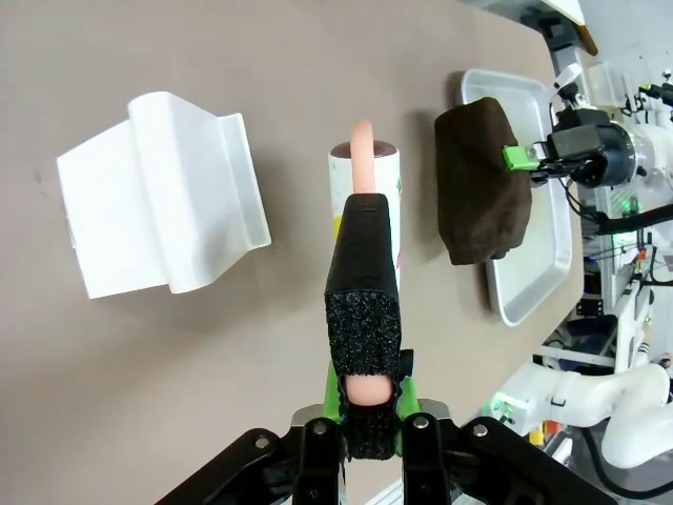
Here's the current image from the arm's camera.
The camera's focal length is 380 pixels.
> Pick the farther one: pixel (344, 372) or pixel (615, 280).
Comparing pixel (344, 372) with pixel (615, 280), the object at greater depth is pixel (615, 280).
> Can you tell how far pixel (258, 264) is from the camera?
Pixel (258, 264) sits 30.9 centimetres from the camera.
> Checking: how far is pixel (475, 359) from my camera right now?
Pixel (475, 359) sits 49.8 centimetres from the camera.
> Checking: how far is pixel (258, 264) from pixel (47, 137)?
Going straight from pixel (258, 264) to pixel (47, 137) covers 19.6 centimetres.
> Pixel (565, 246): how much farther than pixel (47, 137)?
Pixel (565, 246) sits deeper in the scene than pixel (47, 137), by 44.4 centimetres.
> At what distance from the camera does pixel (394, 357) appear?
Measured from the camera, pixel (394, 357) is 10.3 centimetres away.
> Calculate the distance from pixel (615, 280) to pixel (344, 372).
A straight line from pixel (615, 280) to pixel (344, 372) would be 200.1 centimetres long.
